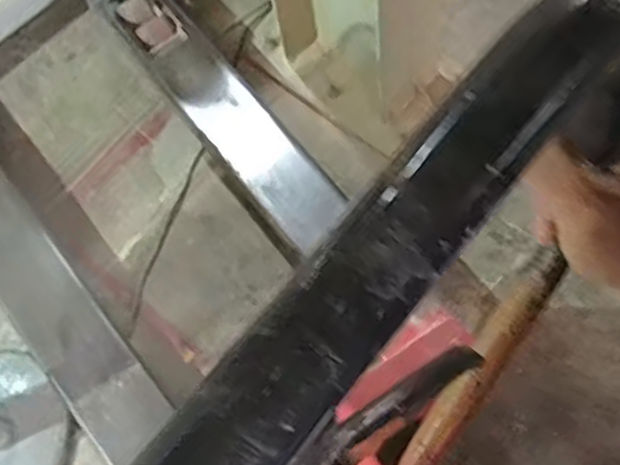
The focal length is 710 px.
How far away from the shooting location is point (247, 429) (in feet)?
0.505

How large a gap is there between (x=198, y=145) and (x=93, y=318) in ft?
1.520

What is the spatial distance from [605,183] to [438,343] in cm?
95.6

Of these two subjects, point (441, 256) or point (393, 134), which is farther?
point (393, 134)

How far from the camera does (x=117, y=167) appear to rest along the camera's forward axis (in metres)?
1.682

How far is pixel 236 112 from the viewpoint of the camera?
160.9cm

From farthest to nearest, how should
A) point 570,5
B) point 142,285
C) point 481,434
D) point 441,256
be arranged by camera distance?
point 142,285
point 481,434
point 570,5
point 441,256

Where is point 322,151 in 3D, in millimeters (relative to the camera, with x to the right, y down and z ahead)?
(32, -177, 1654)

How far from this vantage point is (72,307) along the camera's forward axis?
57.56 inches

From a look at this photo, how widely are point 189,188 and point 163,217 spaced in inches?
3.59

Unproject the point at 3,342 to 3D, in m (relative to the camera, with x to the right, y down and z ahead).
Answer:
(-0.636, 0.236, 1.529)

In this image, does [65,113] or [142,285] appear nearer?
[142,285]

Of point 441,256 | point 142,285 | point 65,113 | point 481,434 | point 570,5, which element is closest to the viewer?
point 441,256

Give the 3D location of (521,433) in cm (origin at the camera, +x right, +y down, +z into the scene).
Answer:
(41.0, 38.9, 130.1)

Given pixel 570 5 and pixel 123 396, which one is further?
pixel 123 396

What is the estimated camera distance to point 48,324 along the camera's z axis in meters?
1.469

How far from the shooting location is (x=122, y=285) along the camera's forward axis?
1.538 meters

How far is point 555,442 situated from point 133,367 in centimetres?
83.5

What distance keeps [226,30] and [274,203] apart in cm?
59.2

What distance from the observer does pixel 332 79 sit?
1.679 meters

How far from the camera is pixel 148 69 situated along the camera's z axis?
1.717 m

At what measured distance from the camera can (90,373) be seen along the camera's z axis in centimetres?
136.5

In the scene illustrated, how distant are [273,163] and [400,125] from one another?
28.8 centimetres
